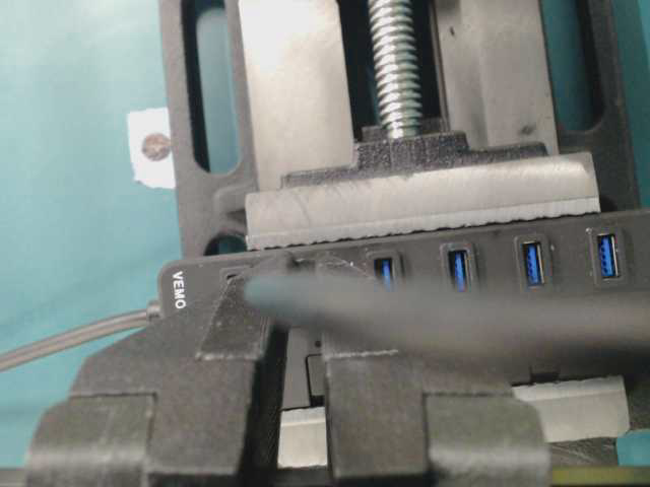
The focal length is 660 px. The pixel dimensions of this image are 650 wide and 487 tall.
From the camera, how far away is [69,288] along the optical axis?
24.7cm

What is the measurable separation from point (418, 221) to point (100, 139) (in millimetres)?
130

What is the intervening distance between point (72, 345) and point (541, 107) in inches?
6.73

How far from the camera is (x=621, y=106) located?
23.2 centimetres

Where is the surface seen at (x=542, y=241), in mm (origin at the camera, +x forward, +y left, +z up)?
(185, -62, 3)

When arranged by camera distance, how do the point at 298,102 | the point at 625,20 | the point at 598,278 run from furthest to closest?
the point at 625,20 → the point at 298,102 → the point at 598,278

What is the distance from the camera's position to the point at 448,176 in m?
0.19

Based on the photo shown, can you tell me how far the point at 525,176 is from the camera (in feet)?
0.62

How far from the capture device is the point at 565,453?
0.19 meters

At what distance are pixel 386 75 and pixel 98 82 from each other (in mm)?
114

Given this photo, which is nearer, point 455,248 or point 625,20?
point 455,248

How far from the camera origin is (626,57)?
242mm

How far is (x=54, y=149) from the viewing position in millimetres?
248

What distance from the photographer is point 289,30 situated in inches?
8.51

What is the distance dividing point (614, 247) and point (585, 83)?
3.32 inches

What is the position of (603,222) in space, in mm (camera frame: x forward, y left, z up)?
(186, -80, 8)

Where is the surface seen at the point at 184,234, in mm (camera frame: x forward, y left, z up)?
(235, 49, 6)

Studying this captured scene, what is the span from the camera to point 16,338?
0.811 feet

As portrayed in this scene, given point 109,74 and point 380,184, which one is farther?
point 109,74

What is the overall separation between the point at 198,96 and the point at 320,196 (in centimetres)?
8.2

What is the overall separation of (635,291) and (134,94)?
0.603 ft

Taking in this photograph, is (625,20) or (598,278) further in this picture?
(625,20)

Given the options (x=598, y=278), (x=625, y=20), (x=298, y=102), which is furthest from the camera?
(x=625, y=20)
